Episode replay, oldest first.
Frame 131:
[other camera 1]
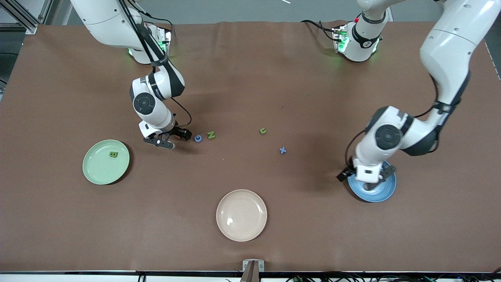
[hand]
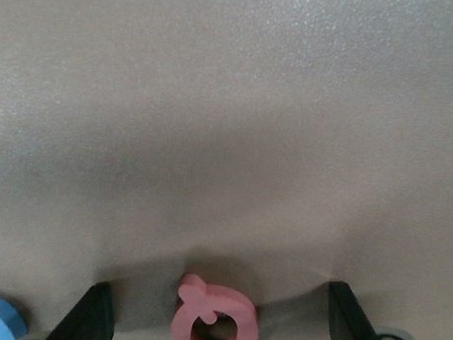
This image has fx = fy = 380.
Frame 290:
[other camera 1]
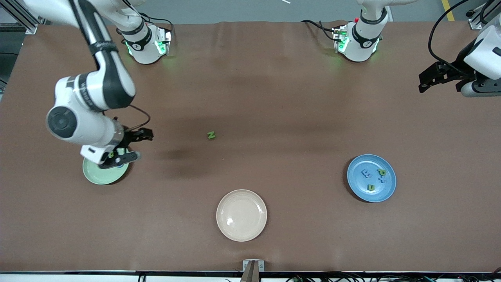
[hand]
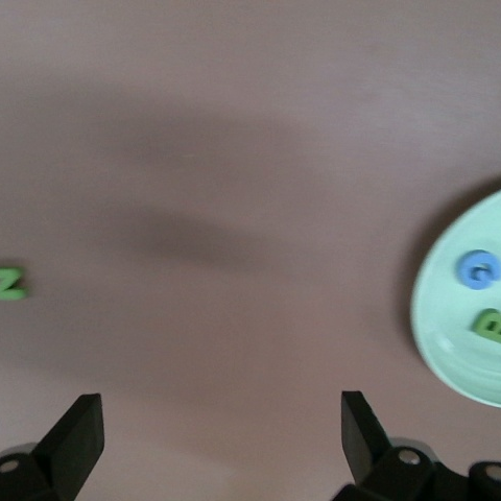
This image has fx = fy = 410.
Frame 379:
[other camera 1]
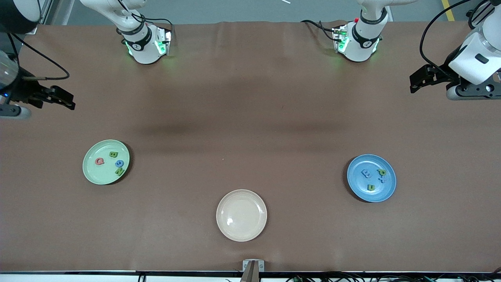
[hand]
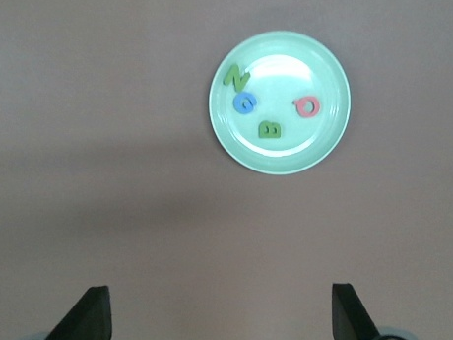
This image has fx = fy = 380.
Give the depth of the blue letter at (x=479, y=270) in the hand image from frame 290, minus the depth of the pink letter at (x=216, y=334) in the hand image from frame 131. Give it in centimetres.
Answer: 17.5 centimetres.
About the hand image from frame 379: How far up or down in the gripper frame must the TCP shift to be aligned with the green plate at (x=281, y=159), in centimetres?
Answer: 0.5 centimetres up.
